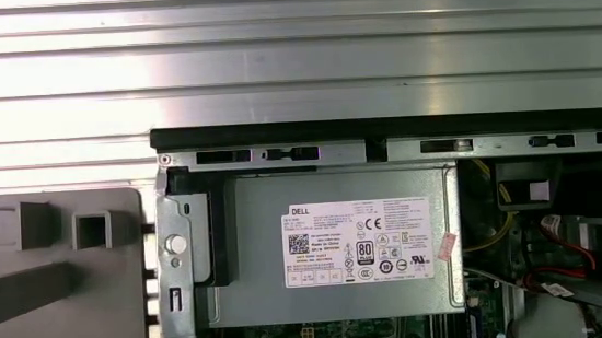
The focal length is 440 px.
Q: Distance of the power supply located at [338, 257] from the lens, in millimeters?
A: 224 millimeters
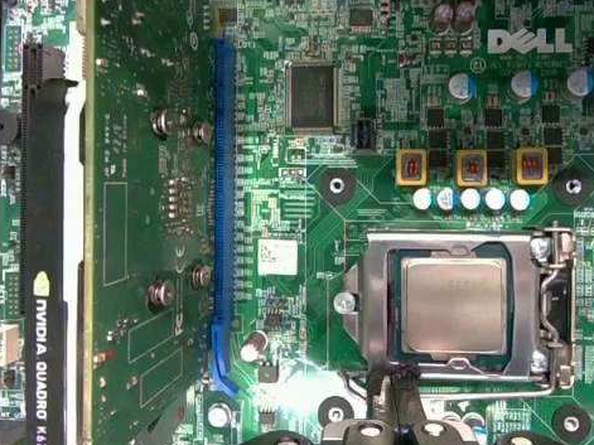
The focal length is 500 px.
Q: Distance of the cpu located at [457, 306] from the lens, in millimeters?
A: 155 millimeters
